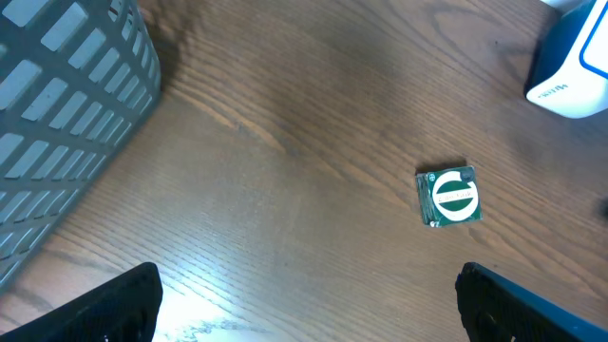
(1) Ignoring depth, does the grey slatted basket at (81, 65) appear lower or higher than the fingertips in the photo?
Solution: Higher
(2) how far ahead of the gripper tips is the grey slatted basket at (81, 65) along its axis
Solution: Approximately 4.4 inches
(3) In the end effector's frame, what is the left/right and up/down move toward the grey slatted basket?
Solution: 5.0 inches to the left, 2.0 inches up
